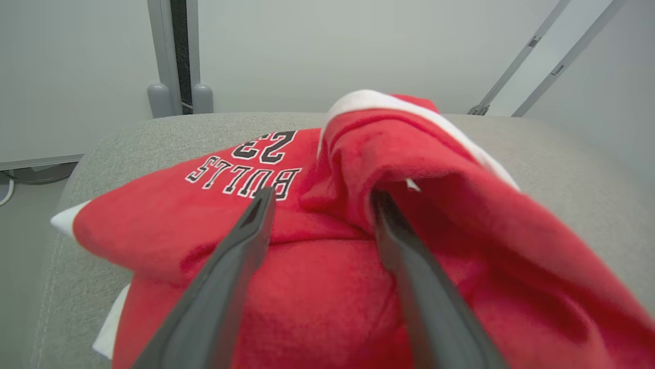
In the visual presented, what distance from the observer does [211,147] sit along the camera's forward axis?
255 millimetres

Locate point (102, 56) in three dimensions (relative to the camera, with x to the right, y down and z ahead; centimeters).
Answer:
(-37.1, -21.0, 39.6)

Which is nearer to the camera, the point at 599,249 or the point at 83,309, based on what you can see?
the point at 83,309

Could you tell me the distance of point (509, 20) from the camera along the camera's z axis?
0.73 metres

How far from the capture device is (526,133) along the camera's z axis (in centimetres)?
54.1

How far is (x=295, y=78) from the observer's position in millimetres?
595

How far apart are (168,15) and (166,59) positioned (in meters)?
0.08

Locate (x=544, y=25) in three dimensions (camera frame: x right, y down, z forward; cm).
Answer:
(71.0, -50.8, 75.7)

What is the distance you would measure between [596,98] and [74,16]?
1229mm

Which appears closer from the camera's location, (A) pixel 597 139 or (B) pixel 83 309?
(B) pixel 83 309

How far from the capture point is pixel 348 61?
0.62 meters

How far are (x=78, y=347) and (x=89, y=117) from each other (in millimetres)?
495

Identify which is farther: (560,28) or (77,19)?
(560,28)

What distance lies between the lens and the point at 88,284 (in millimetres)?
158

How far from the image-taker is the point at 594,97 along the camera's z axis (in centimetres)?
69.2

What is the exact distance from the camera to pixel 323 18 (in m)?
0.51

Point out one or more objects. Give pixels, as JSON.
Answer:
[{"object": "clothing", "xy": [317, 287]}]

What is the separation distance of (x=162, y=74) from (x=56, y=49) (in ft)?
0.50
